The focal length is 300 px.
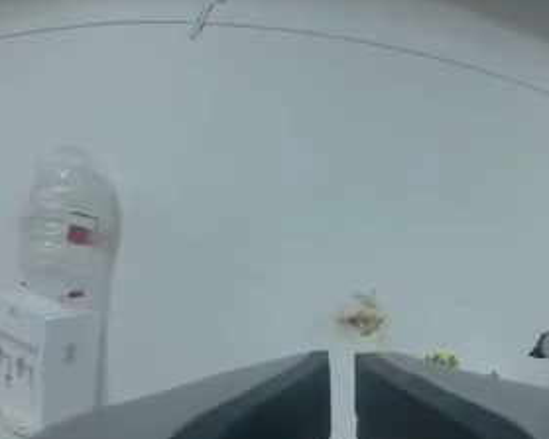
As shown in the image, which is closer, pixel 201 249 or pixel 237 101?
pixel 201 249

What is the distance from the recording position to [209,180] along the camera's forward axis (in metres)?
1.150

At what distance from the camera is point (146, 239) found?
1125 millimetres

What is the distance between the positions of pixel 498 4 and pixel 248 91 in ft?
5.640

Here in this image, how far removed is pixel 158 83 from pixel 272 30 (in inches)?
22.98

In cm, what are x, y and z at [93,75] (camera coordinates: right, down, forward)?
(-91.9, -68.5, 132.0)

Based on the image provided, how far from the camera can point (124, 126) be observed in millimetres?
1236

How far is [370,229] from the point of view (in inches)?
41.43

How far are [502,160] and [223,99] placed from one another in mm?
1267

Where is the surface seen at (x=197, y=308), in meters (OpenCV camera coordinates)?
(-0.278, 0.314, 1.056)

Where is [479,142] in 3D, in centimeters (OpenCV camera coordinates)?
(89.4, -34.4, 108.2)

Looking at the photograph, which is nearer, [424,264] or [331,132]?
[424,264]

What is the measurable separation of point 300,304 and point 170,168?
721 mm

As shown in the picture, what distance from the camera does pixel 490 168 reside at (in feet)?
3.454

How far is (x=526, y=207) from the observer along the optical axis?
1000mm

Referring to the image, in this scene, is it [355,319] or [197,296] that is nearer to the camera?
[355,319]

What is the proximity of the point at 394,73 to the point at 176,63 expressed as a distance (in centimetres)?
100.8

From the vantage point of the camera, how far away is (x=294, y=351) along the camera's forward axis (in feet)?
3.259

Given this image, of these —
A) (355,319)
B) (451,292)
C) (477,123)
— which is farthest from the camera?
(477,123)

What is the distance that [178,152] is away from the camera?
3.889 ft

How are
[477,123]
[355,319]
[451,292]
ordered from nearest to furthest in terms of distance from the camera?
[355,319] < [451,292] < [477,123]

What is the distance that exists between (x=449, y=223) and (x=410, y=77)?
0.700 metres

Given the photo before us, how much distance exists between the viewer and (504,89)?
112.8 cm
